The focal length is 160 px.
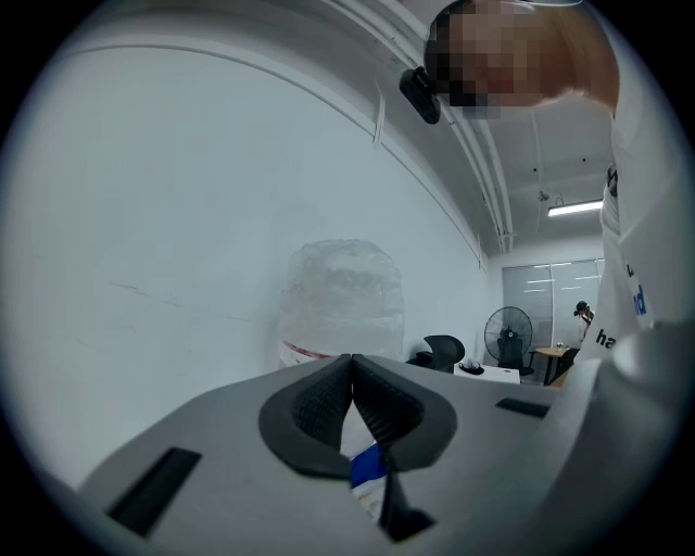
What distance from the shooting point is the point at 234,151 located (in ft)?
1.06

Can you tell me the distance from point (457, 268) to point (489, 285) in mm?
2503

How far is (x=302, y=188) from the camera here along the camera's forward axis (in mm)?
449

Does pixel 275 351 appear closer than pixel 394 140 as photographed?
Yes

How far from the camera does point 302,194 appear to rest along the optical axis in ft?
1.47

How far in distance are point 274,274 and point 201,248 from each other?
0.591ft

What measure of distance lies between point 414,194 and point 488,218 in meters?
2.67

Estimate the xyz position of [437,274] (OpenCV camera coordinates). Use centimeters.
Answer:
(57.5, -0.7, 99.1)

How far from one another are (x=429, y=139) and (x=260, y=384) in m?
2.06

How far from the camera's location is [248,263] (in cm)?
34.8

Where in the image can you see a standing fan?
(508,332)

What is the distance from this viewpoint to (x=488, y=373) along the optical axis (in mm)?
1006

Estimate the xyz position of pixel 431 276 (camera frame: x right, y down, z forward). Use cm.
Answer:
(50.3, 0.6, 93.1)

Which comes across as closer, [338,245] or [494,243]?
[338,245]

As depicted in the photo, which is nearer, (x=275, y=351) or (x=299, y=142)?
(x=275, y=351)

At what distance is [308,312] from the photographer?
0.24m

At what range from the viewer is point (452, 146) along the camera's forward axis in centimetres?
127.6

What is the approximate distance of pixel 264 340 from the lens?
35.4 cm
